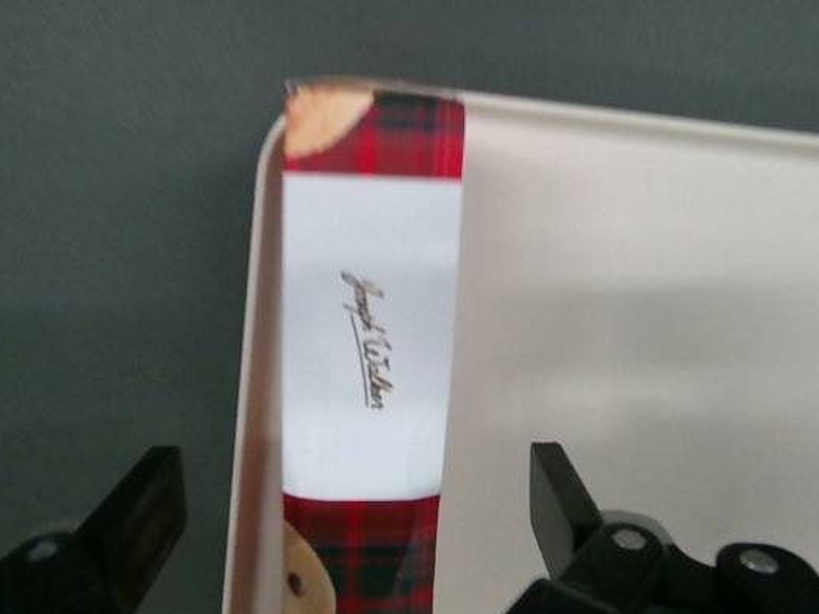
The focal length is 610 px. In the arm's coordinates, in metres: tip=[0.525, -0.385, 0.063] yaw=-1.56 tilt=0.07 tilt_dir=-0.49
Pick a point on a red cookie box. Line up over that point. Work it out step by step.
Red cookie box: pixel (368, 372)
Spot straight below the gripper: (351, 447)
Gap right in the picture ≈ 0.005 m
Gap up in the picture ≈ 0.027 m
Picture right, in the arm's axes = (cos(yaw), sin(yaw)) = (cos(-1.56), sin(-1.56)) = (0.011, -1.000)
Picture up, in the arm's axes = (-sin(yaw), cos(yaw)) = (1.000, 0.011)
Move = gap right × picture right + gap up × picture up = 0.005 × (0.011, -1.000) + 0.027 × (1.000, 0.011) = (0.027, -0.005) m
Target = tip + move = (0.525, -0.385) + (0.027, -0.005) = (0.552, -0.390) m
Distance to move = √(0.027² + (-0.005)²) = 0.027 m
Lined up before moving (within 0.02 m)? 0.027 ≥ 0.02, so no
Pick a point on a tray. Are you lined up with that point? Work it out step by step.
Tray: pixel (672, 339)
Spot straight below the gripper: (351, 447)
Gap right in the picture ≈ 0.116 m
Gap up in the picture ≈ 0.013 m
Picture right, in the arm's axes = (cos(yaw), sin(yaw)) = (cos(-1.56), sin(-1.56)) = (0.011, -1.000)
Picture up, in the arm's axes = (-sin(yaw), cos(yaw)) = (1.000, 0.011)
Move = gap right × picture right + gap up × picture up = 0.116 × (0.011, -1.000) + 0.013 × (1.000, 0.011) = (0.014, -0.116) m
Target = tip + move = (0.525, -0.385) + (0.014, -0.116) = (0.539, -0.501) m
Distance to move = √(0.014² + (-0.116)²) = 0.117 m
Lined up (within 0.02 m)? 0.117 ≥ 0.02, so no
